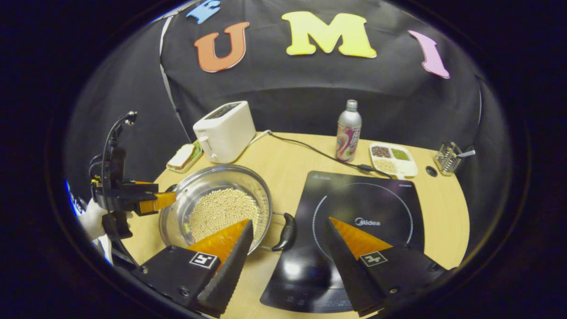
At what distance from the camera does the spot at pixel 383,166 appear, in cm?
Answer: The spot at pixel 383,166 sits about 37.5 centimeters away.
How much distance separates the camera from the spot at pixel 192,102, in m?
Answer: The depth is 0.676 meters.
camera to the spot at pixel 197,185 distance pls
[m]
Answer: I'd say 0.334 meters.
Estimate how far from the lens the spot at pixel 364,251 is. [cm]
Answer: I'd estimate 7.4 centimeters.
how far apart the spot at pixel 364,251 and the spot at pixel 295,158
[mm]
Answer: approx 411 millimeters
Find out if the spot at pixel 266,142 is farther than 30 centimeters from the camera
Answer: Yes
